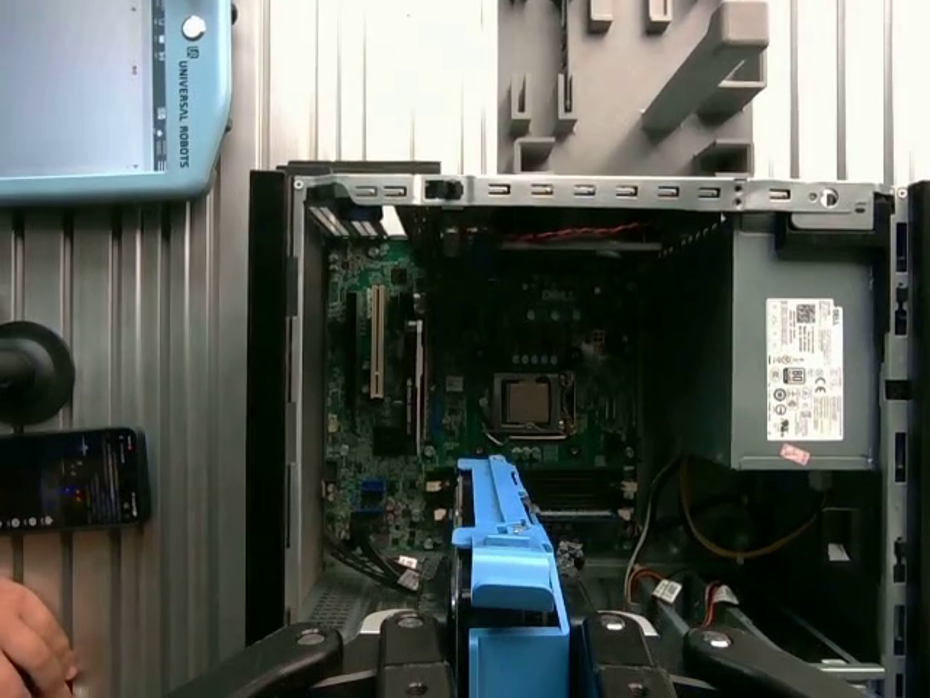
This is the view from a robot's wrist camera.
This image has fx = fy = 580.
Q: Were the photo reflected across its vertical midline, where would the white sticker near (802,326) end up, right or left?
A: Left.
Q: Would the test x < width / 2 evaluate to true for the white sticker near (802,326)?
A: No.
